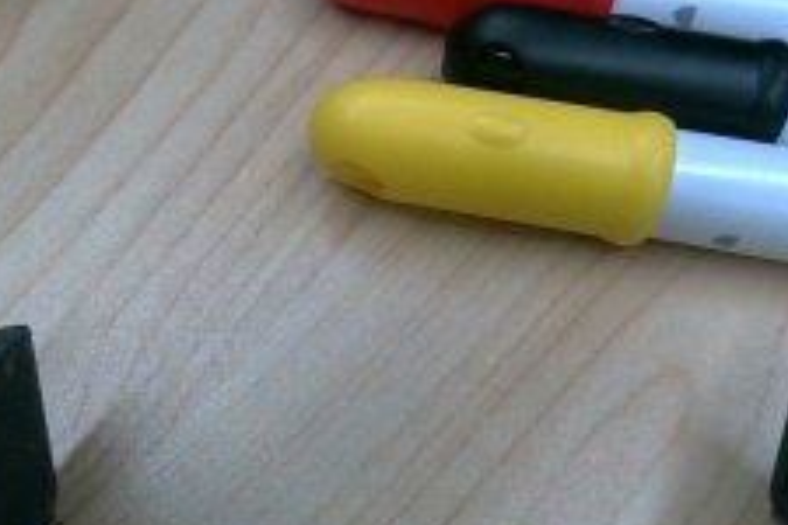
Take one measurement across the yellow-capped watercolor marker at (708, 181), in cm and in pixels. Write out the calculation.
Actual span ≈ 1.3 cm
Edge pixels: (700, 241), (715, 137)
Apparent span = √((715 - 700)² + (241 - 137)²) = 105 px
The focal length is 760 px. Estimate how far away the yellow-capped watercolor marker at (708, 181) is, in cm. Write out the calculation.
Depth = focal length × actual span / apparent span = 760 × 1.3 / 105 = 9.4 cm
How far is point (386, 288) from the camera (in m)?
0.106
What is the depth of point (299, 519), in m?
0.093
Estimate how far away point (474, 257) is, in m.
0.108
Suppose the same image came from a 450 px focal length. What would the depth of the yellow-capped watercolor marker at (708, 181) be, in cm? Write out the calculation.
Depth = focal length × actual span / apparent span = 450 × 1.3 / 105 = 5.6 cm
